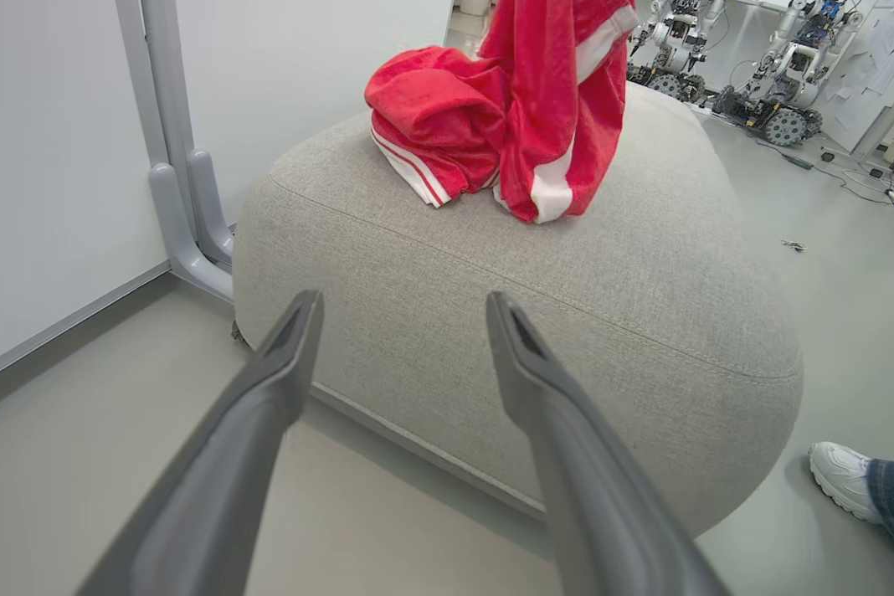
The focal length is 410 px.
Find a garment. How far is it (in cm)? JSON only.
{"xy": [513, 113], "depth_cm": 34.1}
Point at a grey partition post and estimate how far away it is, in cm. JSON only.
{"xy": [171, 163], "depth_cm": 60.1}
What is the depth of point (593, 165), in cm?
33.9
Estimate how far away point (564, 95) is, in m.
0.313
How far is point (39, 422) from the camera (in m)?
0.489
